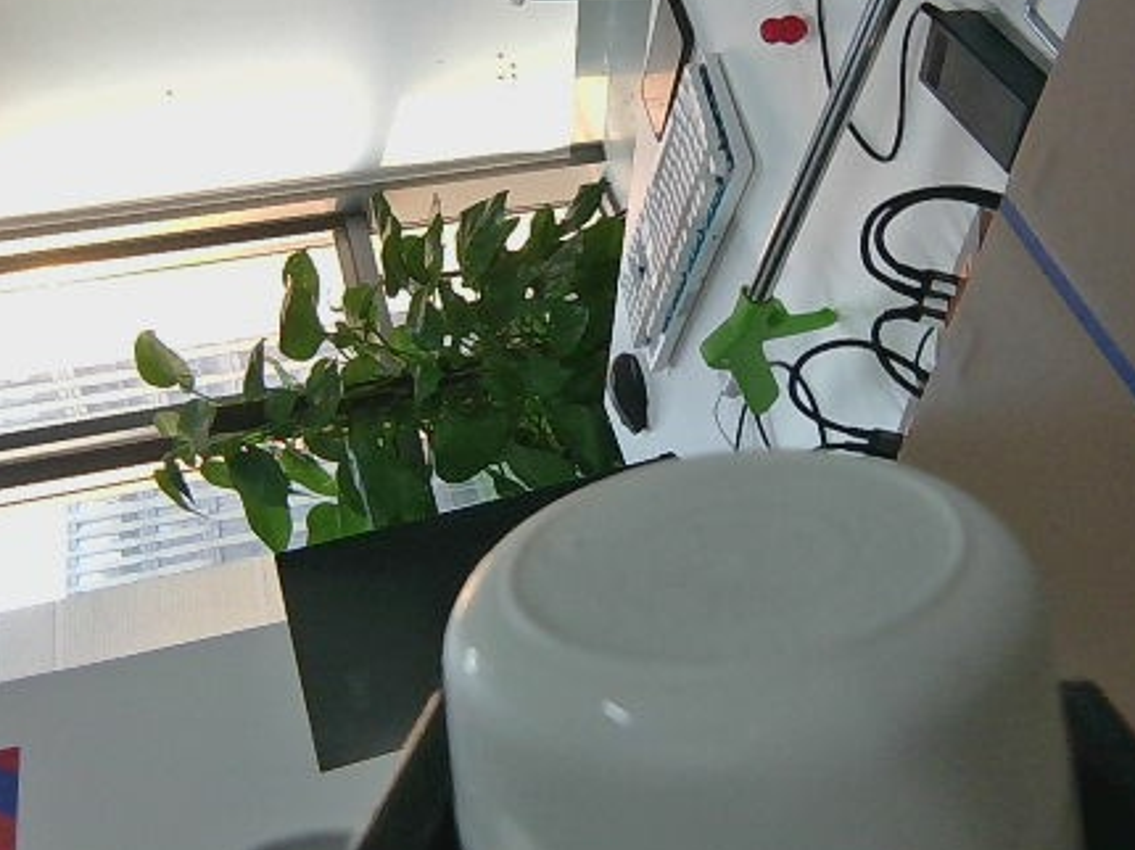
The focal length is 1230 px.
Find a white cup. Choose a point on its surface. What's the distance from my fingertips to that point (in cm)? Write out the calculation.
Where the fingertips would meet: pixel (760, 737), depth ≈ 16.0 cm
White cup: pixel (750, 685), depth ≈ 9.8 cm
Ahead = object depth − fingertip depth = 9.8 − 16.0 = -6.2 cm
Right of the fingertips ≈ -0.5 cm
Down from the fingertips ≈ -2.6 cm
Straight-line distance = √(ahead² + right² + down²) = √((-6.2)² + (-0.5)² + (-2.6)²) = 6.7 cm
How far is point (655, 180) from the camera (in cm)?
128.6
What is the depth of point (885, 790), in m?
0.098
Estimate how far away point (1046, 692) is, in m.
0.115
